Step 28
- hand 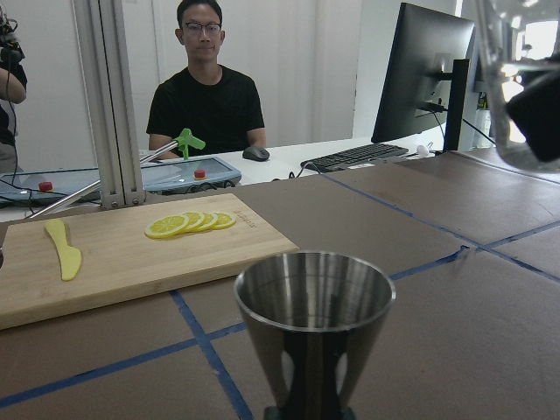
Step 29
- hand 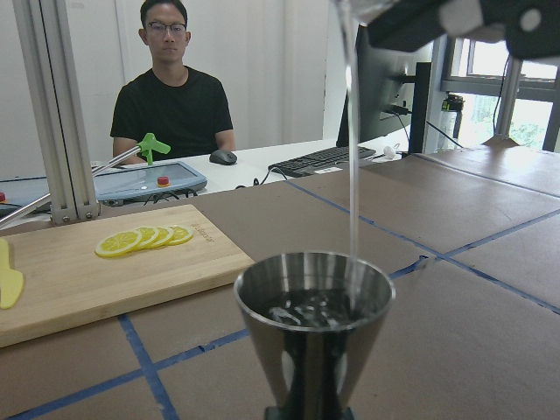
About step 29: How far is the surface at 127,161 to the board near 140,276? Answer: The surface at 127,161 and the board near 140,276 sit about 37.7 inches from each other.
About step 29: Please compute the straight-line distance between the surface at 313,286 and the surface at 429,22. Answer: From the surface at 313,286 to the surface at 429,22 it is 3.7 inches.
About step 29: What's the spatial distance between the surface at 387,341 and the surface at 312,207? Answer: A string stretched from the surface at 387,341 to the surface at 312,207 would measure 14.1 inches.
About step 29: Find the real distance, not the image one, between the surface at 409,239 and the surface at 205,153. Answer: In the real scene, the surface at 409,239 and the surface at 205,153 are separated by 51.7 inches, point to point.
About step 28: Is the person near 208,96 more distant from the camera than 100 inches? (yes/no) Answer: No
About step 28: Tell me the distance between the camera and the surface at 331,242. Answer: The distance from the camera to the surface at 331,242 is 22.0 inches.
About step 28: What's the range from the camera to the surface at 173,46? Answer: As far as I can tell, the surface at 173,46 is 95.6 inches from the camera.
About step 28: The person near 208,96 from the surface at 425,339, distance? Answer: The distance of the person near 208,96 from the surface at 425,339 is about 60.9 inches.
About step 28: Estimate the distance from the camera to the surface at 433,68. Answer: The depth of the surface at 433,68 is 43.1 inches.
